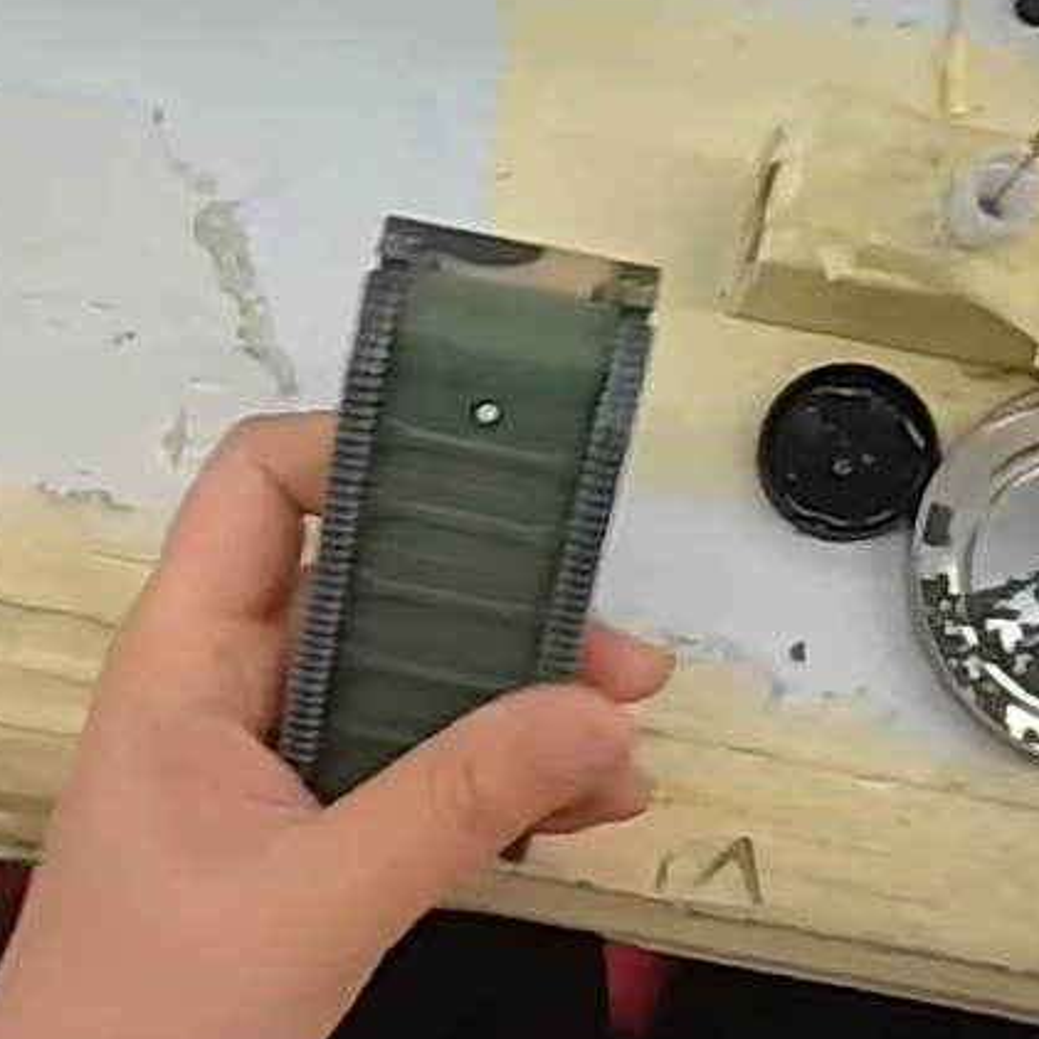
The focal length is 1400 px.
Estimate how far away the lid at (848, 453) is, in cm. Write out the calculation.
Endpoints: (755, 453), (940, 453)
Actual span ≈ 3.8 cm
Apparent span = 940 − 755 = 185 px
Distance = focal length × actual span / apparent span = 1400 × 3.8 / 185 = 28.8 cm
